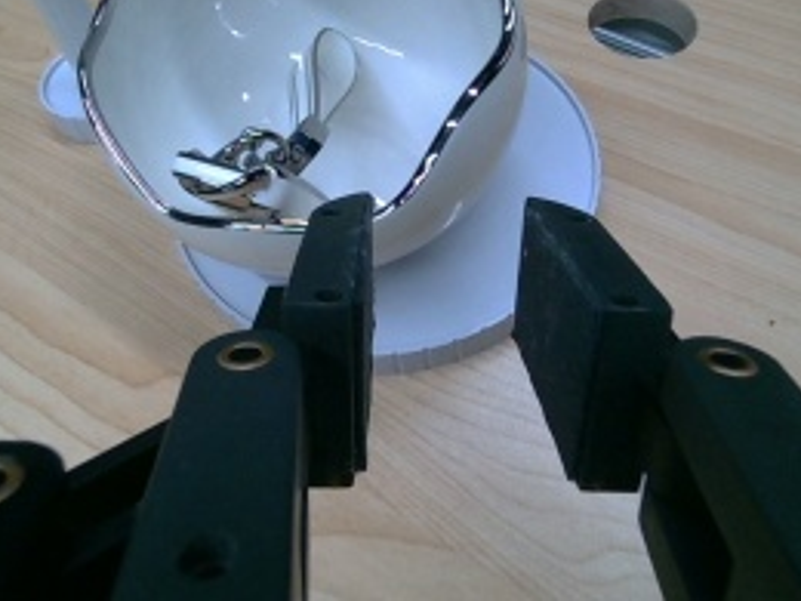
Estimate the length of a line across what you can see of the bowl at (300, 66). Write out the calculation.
True size ~ 13.0 cm
Opposite edges: (78, 70), (525, 70)
Size in the image = 525 - 78 = 447 px
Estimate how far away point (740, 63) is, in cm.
29.6
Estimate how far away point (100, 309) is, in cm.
25.5
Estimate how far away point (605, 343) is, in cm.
7.6
